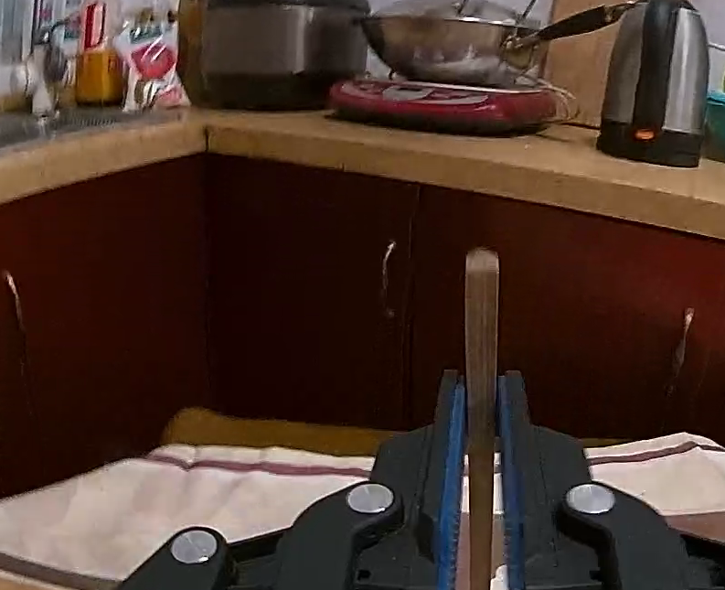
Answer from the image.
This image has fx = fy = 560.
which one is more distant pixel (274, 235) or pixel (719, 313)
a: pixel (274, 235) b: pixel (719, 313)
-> a
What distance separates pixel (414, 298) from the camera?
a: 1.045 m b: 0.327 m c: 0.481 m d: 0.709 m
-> d
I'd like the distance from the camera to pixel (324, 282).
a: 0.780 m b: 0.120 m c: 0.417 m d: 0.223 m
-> a
